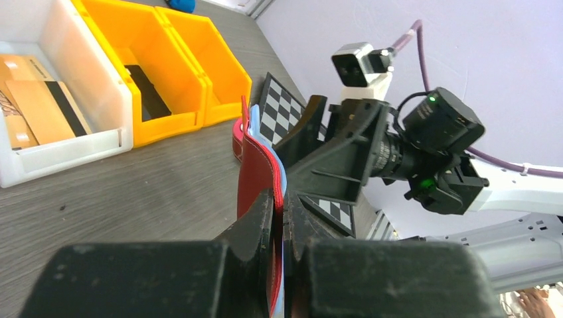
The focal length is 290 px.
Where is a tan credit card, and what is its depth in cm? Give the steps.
Pixel: (53, 116)
Edges: (25, 120), (70, 94)
Apparent span = sqrt((70 - 25)^2 + (120 - 94)^2) = 52 px
Physical span: about 5.5 cm
Depth = focal length * physical span / apparent span = 290 * 5.5 / 52 = 30.7 cm
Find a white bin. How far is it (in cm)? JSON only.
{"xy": [44, 29], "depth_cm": 31.6}
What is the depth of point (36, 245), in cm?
24.9
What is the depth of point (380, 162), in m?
0.304
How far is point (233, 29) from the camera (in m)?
0.739
